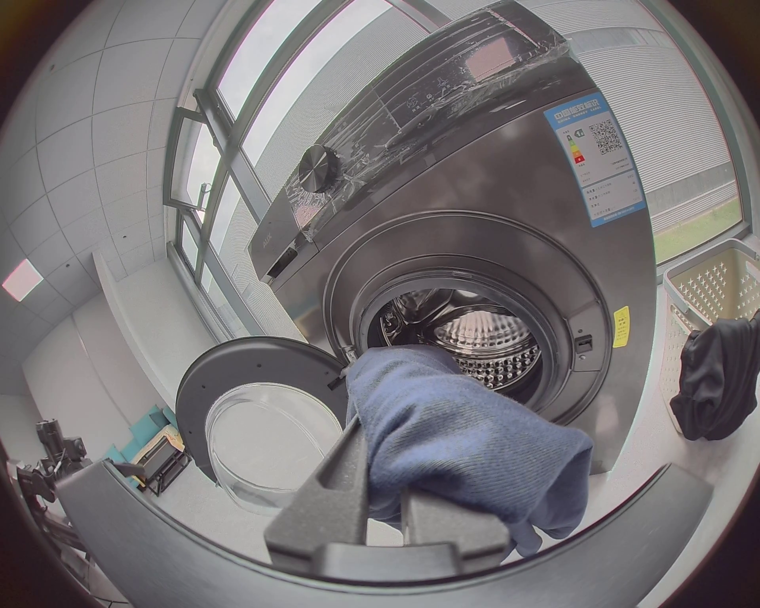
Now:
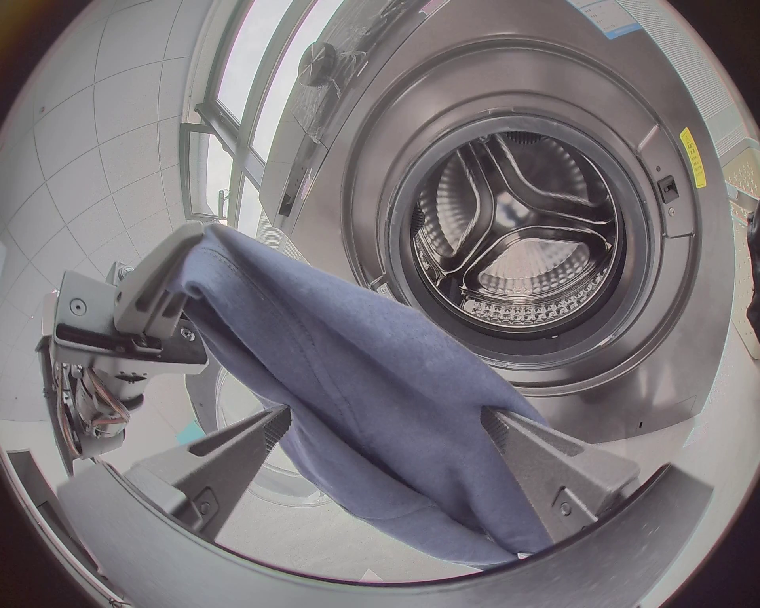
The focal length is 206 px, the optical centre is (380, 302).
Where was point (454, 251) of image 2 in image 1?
[417, 306]
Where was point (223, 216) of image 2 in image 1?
[201, 208]
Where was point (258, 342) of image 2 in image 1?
moved
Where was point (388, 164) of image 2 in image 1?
[369, 278]
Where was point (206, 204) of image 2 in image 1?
[186, 193]
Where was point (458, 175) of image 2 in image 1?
hidden
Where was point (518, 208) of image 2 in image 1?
hidden
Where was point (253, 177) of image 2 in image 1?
[237, 178]
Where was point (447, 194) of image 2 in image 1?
hidden
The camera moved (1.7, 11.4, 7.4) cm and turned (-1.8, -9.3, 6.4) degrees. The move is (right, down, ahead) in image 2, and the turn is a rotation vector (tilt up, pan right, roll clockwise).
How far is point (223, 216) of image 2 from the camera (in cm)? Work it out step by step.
Match in image 1: (201, 208)
Lens distortion: too large to triangulate
Depth ≈ 198.8 cm
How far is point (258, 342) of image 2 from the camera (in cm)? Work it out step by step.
Match in image 1: it moved, so can't triangulate
Depth ≈ 8.6 cm
